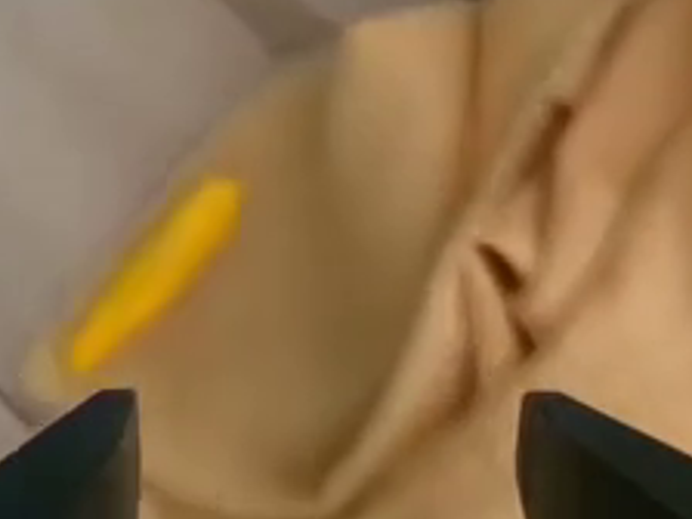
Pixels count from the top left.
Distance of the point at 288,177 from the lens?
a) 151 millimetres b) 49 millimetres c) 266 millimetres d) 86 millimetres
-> c
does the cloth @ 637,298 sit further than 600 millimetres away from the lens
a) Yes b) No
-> b
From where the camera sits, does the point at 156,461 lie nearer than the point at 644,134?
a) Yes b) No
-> a
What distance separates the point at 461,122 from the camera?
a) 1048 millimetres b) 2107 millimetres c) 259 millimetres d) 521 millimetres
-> c
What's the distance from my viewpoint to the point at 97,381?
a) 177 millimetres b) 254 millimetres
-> b
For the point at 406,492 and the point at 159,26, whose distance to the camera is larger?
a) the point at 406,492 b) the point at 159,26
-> b
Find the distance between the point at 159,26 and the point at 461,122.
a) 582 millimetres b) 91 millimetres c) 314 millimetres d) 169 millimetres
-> b
